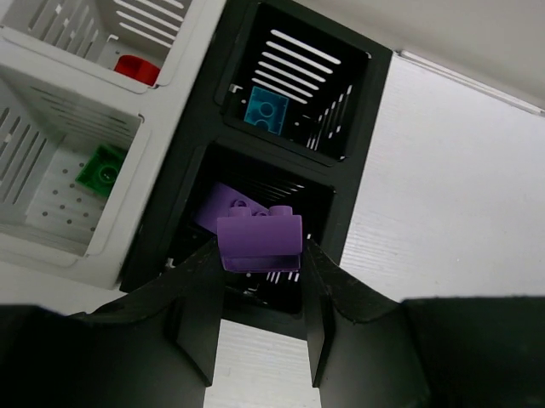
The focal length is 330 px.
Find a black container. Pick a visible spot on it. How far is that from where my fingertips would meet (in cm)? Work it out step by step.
Where the fingertips would meet: at (261, 245), depth ≈ 14.9 cm
Black container: at (303, 166), depth ≈ 18.8 cm
Ahead = object depth - fingertip depth = 18.8 - 14.9 = 3.9 cm
Right of the fingertips ≈ 2.2 cm
Down from the fingertips ≈ -4.0 cm
Total distance = sqrt(ahead^2 + right^2 + down^2) = sqrt(3.9^2 + 2.2^2 + (-4.0)^2) = 6.0 cm
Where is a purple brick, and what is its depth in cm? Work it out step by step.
Pixel: (254, 242)
Edges: (218, 238), (301, 238)
Apparent span = 301 - 218 = 83 px
Actual span ≈ 3.1 cm
Depth = focal length * actual span / apparent span = 330 * 3.1 / 83 = 12.3 cm
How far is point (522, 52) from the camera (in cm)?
37.0
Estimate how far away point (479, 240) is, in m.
0.378
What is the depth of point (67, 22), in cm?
20.9
